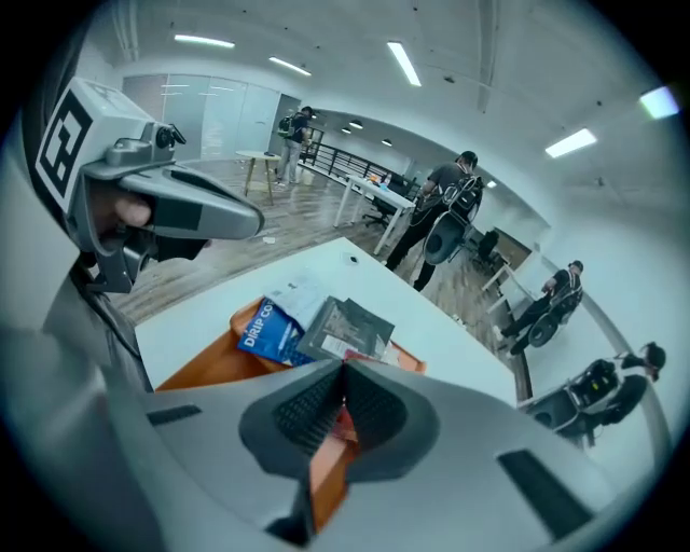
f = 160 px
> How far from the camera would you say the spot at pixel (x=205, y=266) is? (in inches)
43.3 in
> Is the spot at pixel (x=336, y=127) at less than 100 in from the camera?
no
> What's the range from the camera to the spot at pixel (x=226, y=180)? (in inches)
93.1 in
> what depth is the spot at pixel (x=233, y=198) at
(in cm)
10.6 cm
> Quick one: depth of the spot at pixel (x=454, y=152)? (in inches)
104.6 in
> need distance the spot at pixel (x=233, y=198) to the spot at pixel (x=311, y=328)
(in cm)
13.9 cm
